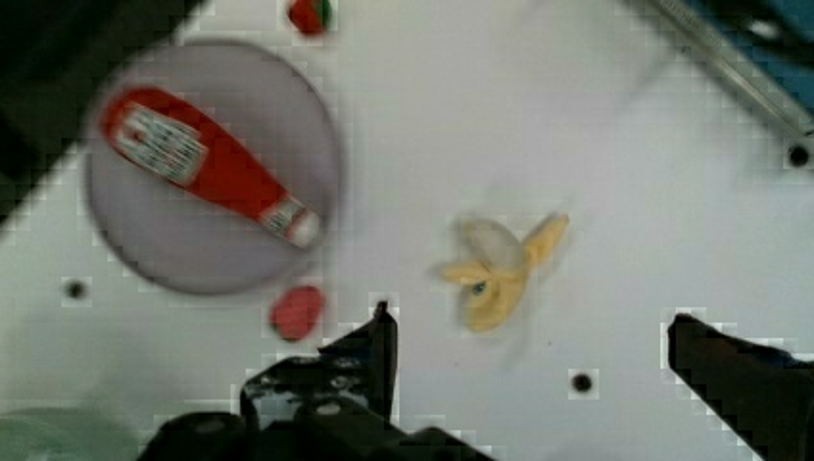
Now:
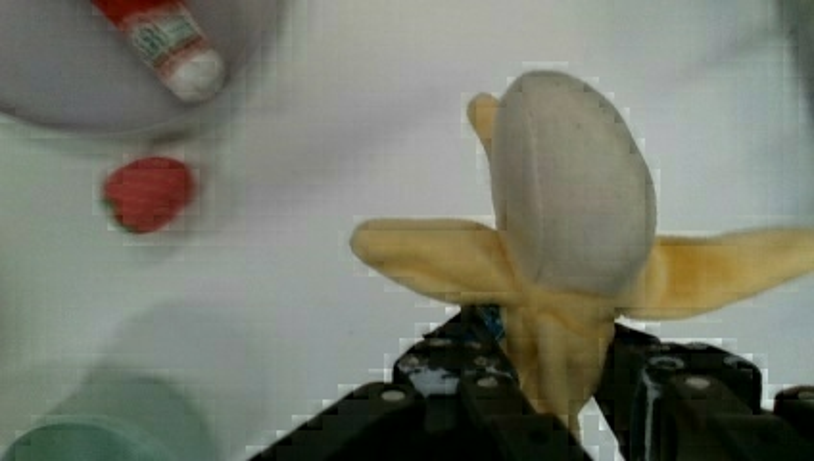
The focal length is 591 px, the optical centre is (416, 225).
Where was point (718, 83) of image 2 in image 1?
[538, 31]
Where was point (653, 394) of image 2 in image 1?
on the gripper
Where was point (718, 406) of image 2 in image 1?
on the gripper
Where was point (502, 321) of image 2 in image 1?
moved
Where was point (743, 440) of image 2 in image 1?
on the gripper
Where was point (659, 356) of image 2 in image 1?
on the gripper
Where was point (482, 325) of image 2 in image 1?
on the gripper
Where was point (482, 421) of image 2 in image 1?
on the gripper
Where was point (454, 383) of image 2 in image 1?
on the gripper
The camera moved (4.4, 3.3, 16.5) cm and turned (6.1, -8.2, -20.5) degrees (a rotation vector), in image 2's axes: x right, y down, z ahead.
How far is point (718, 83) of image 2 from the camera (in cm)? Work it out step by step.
Same point in image 1: (538, 31)
Lens distortion: small
Without the rotation = (538, 31) rotated by (-6.1, 8.2, 20.5) degrees = (675, 161)
Disparity in y = 161 − 83 = 78 px
Pixels from centre = 161 − 225 = -64 px
Depth = (focal length × move down − pixels from centre × move ahead) / disparity = (591 × 3.3 − (-64) × 16.5) / 78 = (1950.3 − (-1056)) / 78 = 3006.3 / 78 = 38.5 cm
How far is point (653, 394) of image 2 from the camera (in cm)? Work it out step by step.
Same point in image 1: it moves with the camera, so can't triangulate
Depth by eye ≈ 12.4 cm
